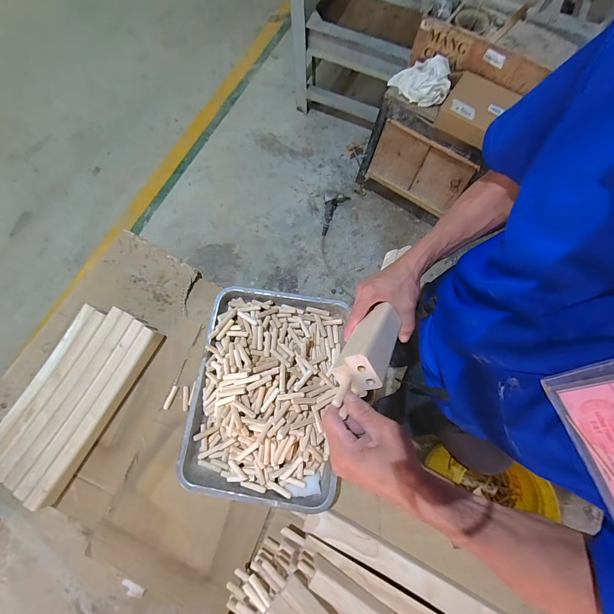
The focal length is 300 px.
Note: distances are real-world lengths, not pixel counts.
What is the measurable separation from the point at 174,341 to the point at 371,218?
1250mm

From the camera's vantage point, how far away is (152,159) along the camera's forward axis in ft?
5.239

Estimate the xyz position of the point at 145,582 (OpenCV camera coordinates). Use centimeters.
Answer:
(-29.1, 49.7, 53.8)

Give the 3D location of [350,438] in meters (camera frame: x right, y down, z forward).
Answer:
(0.045, 0.137, 0.311)

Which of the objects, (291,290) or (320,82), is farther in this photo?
(320,82)

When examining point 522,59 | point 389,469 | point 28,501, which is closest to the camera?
point 389,469

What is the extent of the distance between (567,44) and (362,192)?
85.5 cm

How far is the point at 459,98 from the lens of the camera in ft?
3.281

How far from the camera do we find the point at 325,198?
5.146 feet

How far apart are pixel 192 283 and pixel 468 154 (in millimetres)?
1057

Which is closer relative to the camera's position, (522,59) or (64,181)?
(522,59)

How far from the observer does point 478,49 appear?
971mm

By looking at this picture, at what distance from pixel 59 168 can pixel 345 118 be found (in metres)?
1.581

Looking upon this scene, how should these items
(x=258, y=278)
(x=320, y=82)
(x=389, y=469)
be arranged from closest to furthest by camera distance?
(x=389, y=469), (x=258, y=278), (x=320, y=82)

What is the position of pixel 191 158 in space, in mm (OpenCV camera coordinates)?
(-640, -822, 1653)

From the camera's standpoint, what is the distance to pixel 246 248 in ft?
5.054

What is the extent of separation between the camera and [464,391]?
1.320 feet

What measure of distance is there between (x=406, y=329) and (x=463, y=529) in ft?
0.789

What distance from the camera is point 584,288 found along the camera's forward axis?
8.45 inches

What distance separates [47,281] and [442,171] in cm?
189.3

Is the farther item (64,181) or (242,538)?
(64,181)

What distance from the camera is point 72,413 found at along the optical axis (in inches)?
22.75

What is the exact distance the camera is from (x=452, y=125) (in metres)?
1.008
